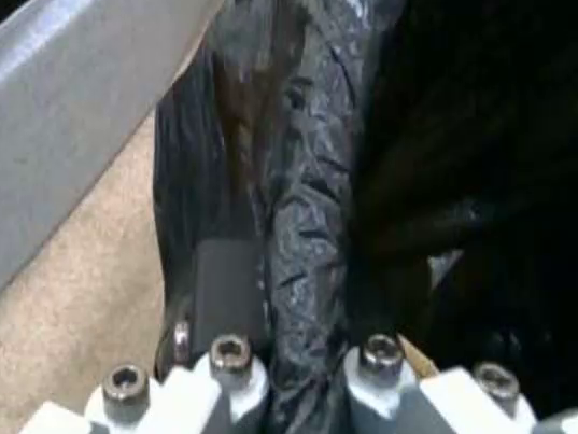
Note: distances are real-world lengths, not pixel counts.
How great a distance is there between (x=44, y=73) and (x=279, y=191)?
17.65 inches

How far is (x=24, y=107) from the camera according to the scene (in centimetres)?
47.3

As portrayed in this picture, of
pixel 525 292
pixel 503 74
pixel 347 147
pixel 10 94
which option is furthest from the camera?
pixel 10 94

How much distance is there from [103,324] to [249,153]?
444 mm

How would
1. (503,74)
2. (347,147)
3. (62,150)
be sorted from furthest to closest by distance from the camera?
(62,150) > (503,74) > (347,147)

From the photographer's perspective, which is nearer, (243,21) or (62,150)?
(243,21)

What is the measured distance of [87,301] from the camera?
0.538m

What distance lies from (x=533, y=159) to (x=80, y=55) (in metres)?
0.451

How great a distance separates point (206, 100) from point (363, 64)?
5.0 cm

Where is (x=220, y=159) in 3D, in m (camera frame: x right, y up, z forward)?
(-0.019, 0.012, 0.143)

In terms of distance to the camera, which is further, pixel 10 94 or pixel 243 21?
pixel 10 94

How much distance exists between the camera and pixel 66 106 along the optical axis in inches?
20.62

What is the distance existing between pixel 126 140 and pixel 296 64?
0.569 metres

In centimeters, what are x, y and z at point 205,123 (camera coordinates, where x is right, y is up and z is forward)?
(-2.4, 2.0, 14.9)

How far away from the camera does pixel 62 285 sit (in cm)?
54.3

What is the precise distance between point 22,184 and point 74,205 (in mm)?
89

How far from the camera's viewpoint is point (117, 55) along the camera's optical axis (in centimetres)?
57.8

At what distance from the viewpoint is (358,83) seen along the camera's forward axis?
0.386ft

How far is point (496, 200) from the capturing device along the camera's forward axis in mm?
215

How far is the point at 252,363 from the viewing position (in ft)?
0.323

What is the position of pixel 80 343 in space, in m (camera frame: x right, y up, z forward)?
(-0.212, -0.096, 0.512)

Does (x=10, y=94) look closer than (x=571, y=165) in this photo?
No

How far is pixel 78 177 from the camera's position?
0.576 meters
